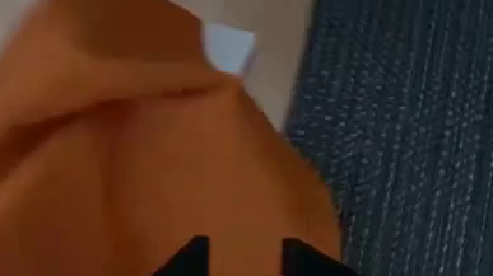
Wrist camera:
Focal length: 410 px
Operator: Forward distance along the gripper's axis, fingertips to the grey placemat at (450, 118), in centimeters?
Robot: Around 11.0 centimeters.
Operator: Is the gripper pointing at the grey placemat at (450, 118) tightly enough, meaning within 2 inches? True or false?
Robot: False.
